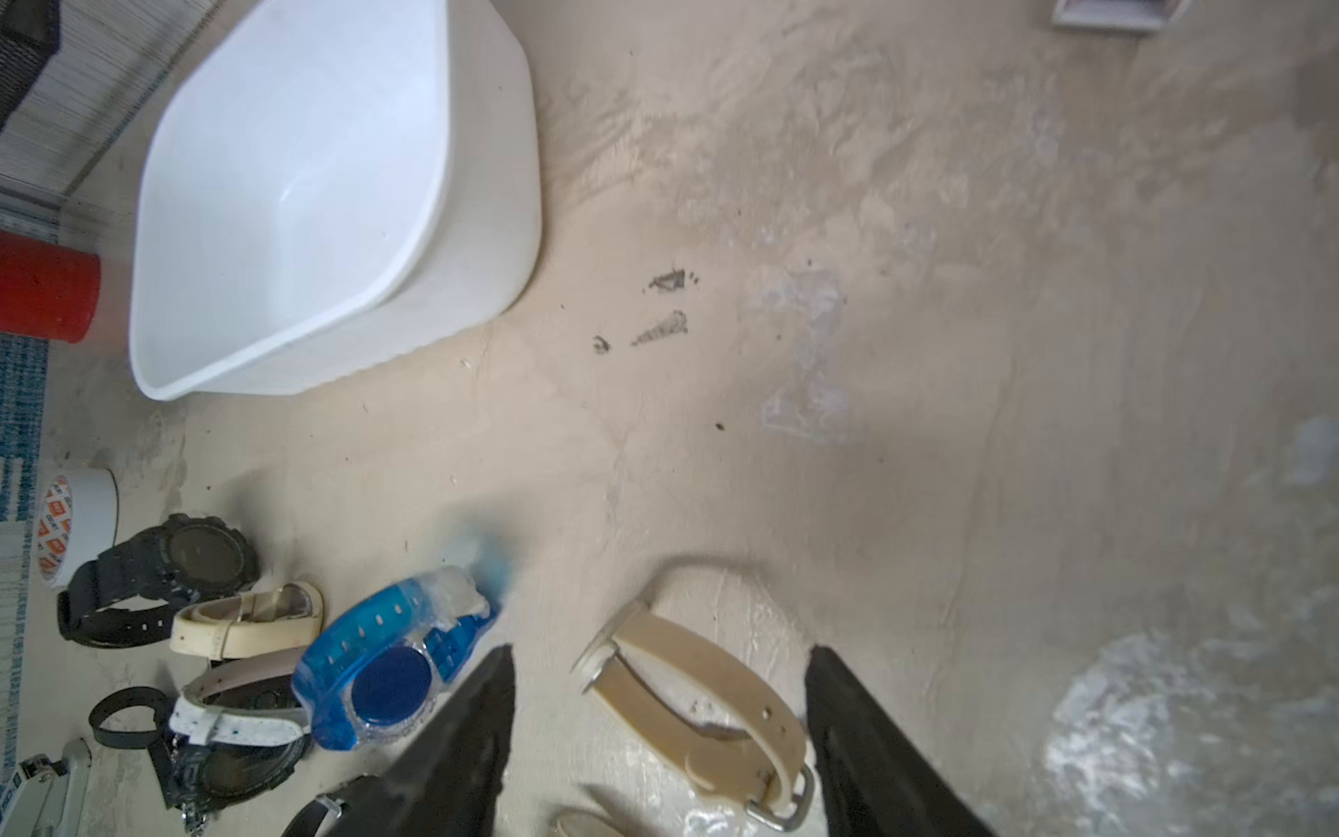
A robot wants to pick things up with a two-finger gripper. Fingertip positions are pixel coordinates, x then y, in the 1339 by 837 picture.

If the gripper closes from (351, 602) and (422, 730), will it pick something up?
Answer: Yes

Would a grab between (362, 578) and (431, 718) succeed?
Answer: Yes

